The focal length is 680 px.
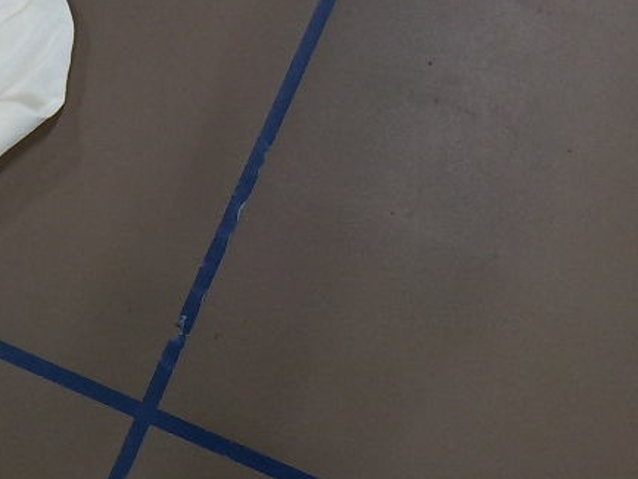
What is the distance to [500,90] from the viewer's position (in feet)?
1.417

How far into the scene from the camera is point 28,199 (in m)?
0.411

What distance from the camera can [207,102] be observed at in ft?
1.396

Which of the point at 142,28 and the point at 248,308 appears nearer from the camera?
the point at 248,308

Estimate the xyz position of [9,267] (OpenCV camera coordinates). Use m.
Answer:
(-0.189, 0.017, 0.403)

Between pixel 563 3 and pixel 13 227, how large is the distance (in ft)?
1.208

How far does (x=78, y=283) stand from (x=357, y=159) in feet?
0.608

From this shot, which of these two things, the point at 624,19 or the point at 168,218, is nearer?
the point at 168,218

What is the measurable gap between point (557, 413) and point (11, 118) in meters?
0.364

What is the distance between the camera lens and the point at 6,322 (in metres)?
0.397

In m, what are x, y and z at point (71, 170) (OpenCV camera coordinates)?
(-0.154, -0.043, 0.415)

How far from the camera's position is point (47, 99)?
1.355ft

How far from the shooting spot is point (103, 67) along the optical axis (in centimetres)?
42.8

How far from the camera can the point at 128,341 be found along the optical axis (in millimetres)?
397

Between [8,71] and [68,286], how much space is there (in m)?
0.144

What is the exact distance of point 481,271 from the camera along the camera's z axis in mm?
411

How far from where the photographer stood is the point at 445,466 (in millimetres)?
390

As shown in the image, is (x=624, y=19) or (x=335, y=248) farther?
(x=624, y=19)

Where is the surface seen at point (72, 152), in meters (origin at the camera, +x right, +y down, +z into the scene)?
(-0.154, -0.054, 0.417)

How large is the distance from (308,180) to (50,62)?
0.580 ft

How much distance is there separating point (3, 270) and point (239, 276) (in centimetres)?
14.5
